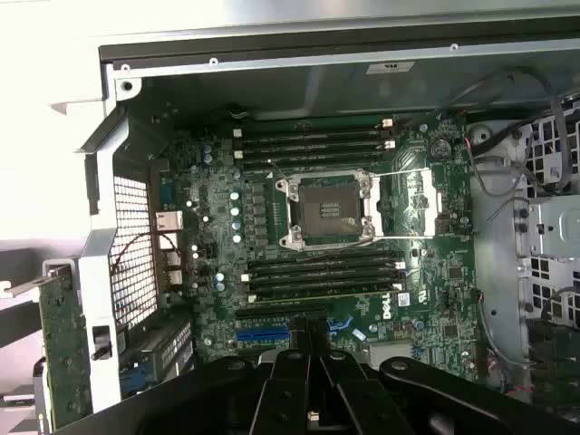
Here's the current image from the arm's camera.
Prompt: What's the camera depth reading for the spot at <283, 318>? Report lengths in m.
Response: 0.353 m

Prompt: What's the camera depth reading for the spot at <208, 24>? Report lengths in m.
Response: 0.197 m

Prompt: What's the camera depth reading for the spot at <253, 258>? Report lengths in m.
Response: 0.351 m

